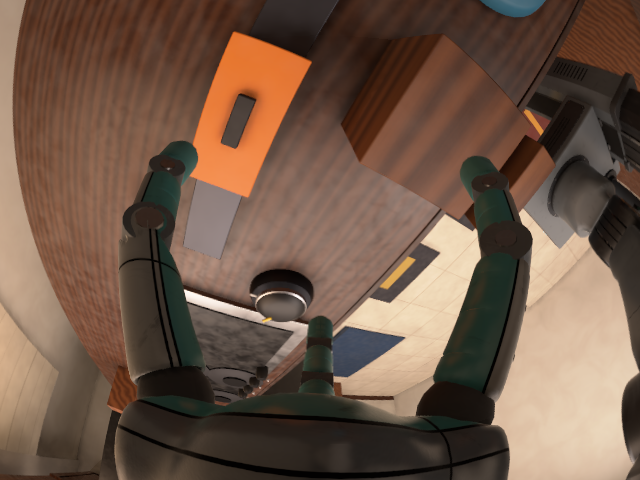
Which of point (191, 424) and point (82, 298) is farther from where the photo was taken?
point (82, 298)

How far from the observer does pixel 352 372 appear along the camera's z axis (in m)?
3.074

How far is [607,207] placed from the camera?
0.279 meters

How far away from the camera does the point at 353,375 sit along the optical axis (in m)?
3.198

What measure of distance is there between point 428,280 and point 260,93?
203.5 centimetres

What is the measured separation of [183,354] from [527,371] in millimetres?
3749

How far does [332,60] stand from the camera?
27.2 centimetres

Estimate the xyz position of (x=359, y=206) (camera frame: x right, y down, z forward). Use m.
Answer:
(0.064, -0.054, 0.416)

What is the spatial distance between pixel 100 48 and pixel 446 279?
7.650ft

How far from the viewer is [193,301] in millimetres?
534

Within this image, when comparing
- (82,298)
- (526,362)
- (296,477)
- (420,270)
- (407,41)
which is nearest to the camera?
(296,477)

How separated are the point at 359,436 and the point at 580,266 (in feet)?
12.192

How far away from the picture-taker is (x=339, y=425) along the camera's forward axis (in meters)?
0.024

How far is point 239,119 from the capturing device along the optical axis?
9.57 inches

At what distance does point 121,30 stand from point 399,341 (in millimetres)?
2985

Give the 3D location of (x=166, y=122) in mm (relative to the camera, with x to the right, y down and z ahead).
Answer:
(-220, -169, 303)

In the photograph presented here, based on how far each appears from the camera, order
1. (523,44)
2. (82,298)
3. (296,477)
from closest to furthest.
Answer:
(296,477), (523,44), (82,298)

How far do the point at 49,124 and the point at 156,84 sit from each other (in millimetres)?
264

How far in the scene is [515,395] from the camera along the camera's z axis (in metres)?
2.205

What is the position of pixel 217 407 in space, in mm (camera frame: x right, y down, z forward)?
(-18, 30, 37)

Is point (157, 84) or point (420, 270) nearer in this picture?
point (157, 84)

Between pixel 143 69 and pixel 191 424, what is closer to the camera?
pixel 191 424

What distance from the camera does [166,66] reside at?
0.251m
